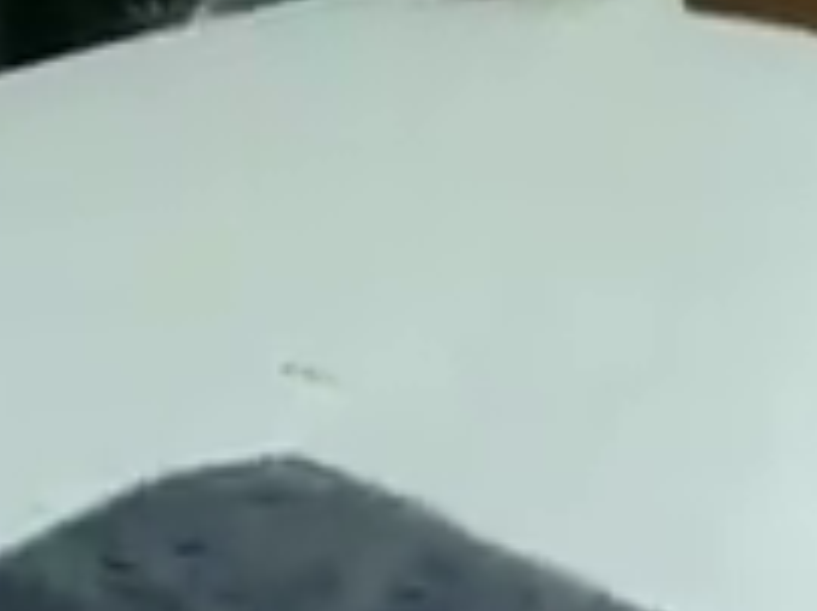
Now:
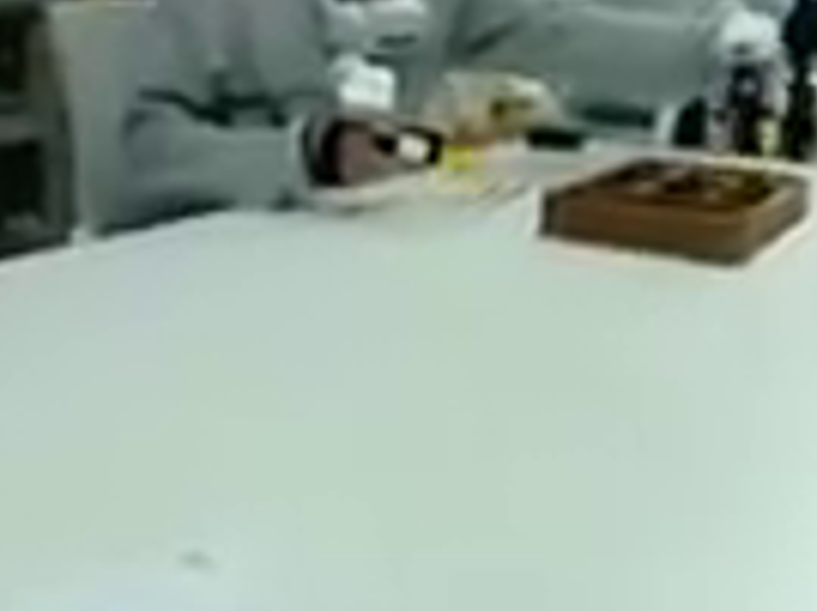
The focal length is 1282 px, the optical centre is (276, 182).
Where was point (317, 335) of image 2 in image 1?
[446, 114]
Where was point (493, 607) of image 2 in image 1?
[639, 430]
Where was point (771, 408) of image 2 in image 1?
out of view
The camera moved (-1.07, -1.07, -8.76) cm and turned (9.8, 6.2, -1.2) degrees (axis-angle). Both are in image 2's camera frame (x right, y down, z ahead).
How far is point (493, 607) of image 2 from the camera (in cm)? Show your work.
In image 1: (639, 430)
Lens distortion: too large to triangulate
Depth ≈ 62.6 cm
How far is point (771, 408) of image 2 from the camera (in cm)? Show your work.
In image 1: out of view, so can't triangulate
Depth ≈ 91.2 cm
